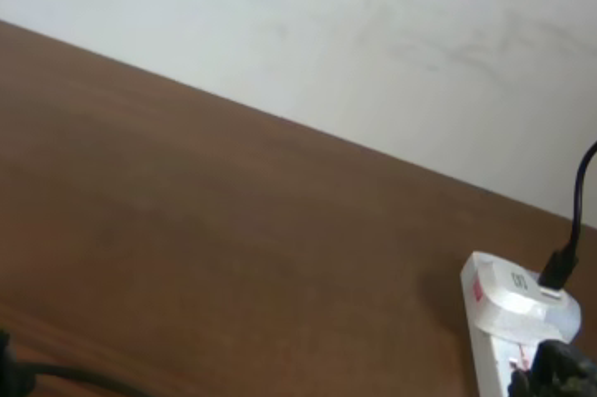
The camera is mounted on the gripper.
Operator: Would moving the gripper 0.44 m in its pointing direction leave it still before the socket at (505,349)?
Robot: no
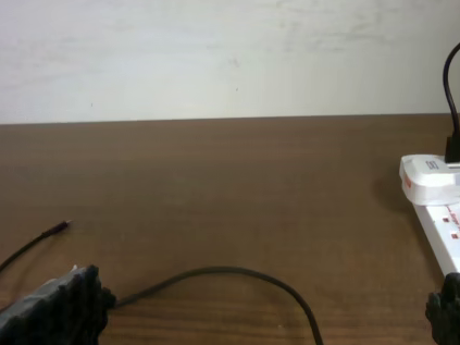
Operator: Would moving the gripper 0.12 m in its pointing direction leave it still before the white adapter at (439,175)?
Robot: yes
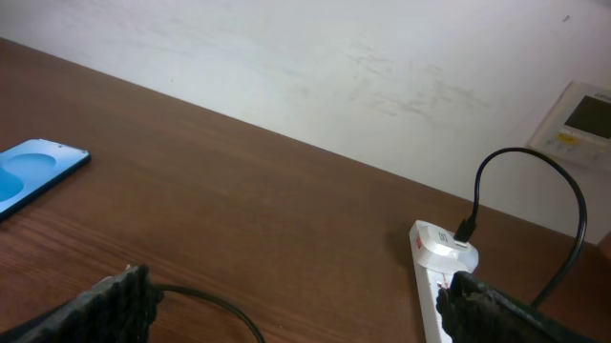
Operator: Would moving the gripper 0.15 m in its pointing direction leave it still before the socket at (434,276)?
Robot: yes
